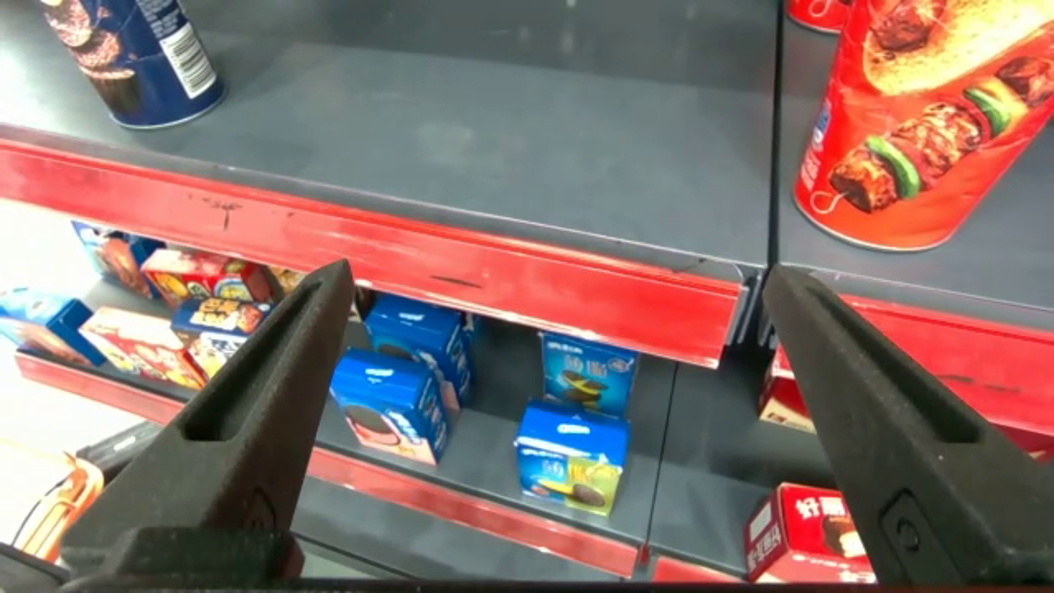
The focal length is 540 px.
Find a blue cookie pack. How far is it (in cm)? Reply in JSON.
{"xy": [572, 443], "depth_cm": 49.7}
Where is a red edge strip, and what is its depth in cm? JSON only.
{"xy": [503, 521], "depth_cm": 61.1}
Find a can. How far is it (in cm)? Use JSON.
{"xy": [129, 38], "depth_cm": 28.8}
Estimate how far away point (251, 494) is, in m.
0.074
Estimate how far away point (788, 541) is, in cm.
45.8
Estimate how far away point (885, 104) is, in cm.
19.4
